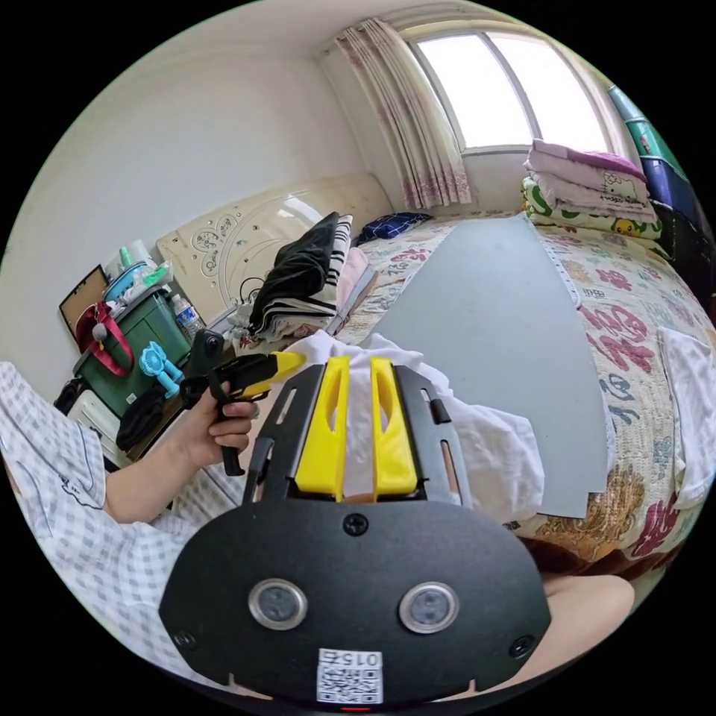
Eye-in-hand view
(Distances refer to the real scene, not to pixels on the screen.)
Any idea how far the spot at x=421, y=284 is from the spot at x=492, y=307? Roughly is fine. 29 centimetres
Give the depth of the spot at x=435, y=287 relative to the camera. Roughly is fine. 64 centimetres
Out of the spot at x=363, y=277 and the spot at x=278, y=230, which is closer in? The spot at x=363, y=277
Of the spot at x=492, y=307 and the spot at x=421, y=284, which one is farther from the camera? The spot at x=421, y=284
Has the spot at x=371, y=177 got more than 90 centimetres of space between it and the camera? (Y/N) Y
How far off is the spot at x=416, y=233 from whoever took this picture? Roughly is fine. 144 centimetres
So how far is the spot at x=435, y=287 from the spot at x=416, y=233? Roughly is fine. 114 centimetres
